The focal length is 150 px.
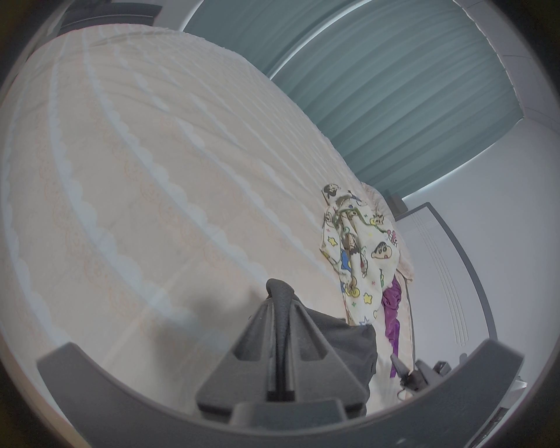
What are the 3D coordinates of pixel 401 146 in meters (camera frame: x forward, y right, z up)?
(1.071, 1.139, 0.722)

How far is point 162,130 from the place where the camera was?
5.32 inches

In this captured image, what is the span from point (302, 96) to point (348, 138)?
1.881 ft

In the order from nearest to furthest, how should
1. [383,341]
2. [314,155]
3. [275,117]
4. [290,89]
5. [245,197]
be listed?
[245,197] < [383,341] < [275,117] < [314,155] < [290,89]

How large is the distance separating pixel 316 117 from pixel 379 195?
35.42 inches

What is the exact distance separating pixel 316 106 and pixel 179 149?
1.48 meters

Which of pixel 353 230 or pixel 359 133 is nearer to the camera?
pixel 353 230

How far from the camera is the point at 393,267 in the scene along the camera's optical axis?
0.927 ft

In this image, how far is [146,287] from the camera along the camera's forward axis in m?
0.08

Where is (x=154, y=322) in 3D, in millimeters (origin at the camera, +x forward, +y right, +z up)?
(74, -87, -69)

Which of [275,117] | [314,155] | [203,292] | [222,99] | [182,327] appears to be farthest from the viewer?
[314,155]

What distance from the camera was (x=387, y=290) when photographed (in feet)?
1.21

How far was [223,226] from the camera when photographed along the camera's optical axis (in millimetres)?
150

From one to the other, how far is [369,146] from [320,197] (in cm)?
130.5

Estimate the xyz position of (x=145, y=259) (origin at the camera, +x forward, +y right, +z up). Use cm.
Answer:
(8.9, -10.1, -2.6)

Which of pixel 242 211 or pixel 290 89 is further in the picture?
pixel 290 89

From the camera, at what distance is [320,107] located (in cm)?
113.8

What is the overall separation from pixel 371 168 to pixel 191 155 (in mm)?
1628

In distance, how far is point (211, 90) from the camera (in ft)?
0.82

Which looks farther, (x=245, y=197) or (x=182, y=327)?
(x=245, y=197)

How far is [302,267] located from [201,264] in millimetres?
130

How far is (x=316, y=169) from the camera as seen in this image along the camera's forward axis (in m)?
0.43

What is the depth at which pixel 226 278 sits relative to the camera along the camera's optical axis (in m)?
0.13
